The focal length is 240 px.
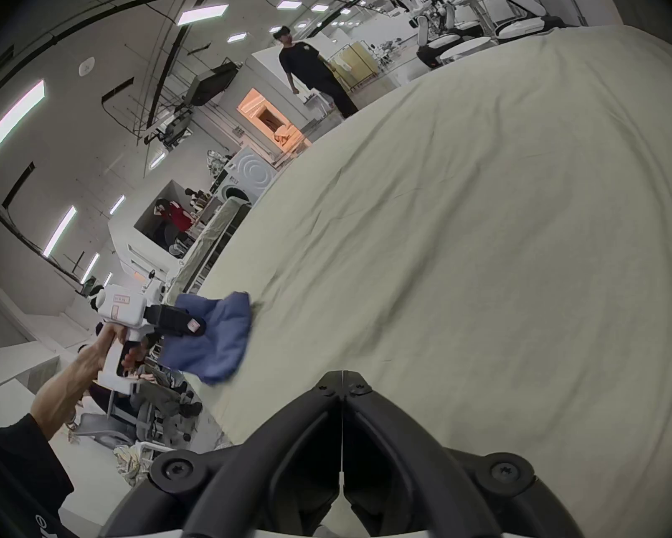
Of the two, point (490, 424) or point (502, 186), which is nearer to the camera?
point (490, 424)

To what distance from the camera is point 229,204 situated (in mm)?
2048

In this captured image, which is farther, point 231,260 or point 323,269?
point 231,260

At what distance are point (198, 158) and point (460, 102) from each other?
8362 millimetres

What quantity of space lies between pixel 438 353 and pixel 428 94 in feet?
2.070

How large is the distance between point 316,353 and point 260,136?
27.958ft

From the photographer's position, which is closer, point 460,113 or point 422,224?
point 422,224

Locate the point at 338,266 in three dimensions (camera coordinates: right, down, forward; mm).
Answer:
(3, -3, 289)

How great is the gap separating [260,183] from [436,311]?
9.839ft

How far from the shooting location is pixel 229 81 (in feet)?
17.409

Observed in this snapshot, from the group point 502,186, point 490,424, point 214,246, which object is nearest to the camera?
point 490,424

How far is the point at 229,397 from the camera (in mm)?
292

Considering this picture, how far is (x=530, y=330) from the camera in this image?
0.355 ft

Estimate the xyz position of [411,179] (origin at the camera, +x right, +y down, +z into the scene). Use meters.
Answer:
(0.100, -0.119, 0.291)

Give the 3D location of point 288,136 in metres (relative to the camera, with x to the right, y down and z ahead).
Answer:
(-1.604, -4.415, 7.072)

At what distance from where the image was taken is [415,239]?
22.3 centimetres

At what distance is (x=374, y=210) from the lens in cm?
30.7

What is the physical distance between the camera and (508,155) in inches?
7.52

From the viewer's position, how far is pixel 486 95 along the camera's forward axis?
0.288 m

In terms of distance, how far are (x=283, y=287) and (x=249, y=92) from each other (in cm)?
813.9

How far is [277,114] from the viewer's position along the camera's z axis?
6440mm

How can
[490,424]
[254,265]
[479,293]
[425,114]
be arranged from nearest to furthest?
[490,424]
[479,293]
[425,114]
[254,265]

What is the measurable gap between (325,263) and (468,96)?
16.65 inches
